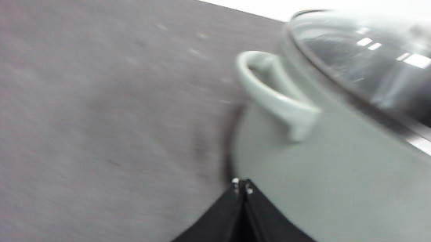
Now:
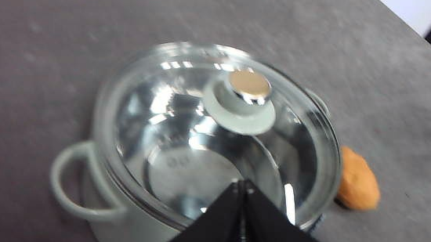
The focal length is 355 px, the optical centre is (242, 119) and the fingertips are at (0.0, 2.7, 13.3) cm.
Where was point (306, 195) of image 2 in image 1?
out of view
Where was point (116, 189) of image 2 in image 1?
[311, 85]
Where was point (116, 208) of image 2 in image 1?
[307, 107]
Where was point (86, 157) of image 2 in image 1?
[269, 66]
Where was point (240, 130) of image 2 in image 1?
out of view
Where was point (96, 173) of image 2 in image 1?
[282, 77]
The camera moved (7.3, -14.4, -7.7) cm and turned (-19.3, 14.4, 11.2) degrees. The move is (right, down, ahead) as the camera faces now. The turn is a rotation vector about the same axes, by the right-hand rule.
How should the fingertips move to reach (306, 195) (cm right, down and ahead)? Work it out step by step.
In image 1: out of view, so can't triangulate
Estimated depth ≈ 34.3 cm
Right of the camera = (x − centre x) × depth / focal length = (306 − 242) × 34.3 / 355 = 6.2 cm
Down from the camera = (y − centre y) × depth / focal length = (195 − 119) × 34.3 / 355 = 7.3 cm
Offset = (right, down, depth) − fingertips = (6.2, 7.3, 34.3) − (0.0, 2.7, 13.3) = (6.2, 4.6, 21.0) cm
Between the fingers? no
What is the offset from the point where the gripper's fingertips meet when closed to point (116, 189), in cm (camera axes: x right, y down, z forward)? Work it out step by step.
In image 1: (311, 85)
Lens distortion: small
Without the rotation = (311, 85) rotated by (19.3, -14.4, -11.2) degrees = (202, -48)
Disparity in y = -48 − 189 = -237 px
Pixels from centre = -48 − 119 = -167 px
Depth = (focal length × move down − pixels from centre × move ahead) / disparity = (355 × (-14.4) − (-167) × (-7.7)) / (-237) = (-5112 − 1285.9) / (-237) = -6397.9 / (-237) = 27.0 cm
Right of the camera = (x − centre x) × depth / focal length = (116 − 242) × 27.0 / 355 = -9.6 cm
Down from the camera = (y − centre y) × depth / focal length = (189 − 119) × 27.0 / 355 = 5.3 cm
Offset = (right, down, depth) − fingertips = (-9.6, 5.3, 27.0) − (0.0, 2.7, 13.3) = (-9.6, 2.6, 13.7) cm
Between the fingers? no
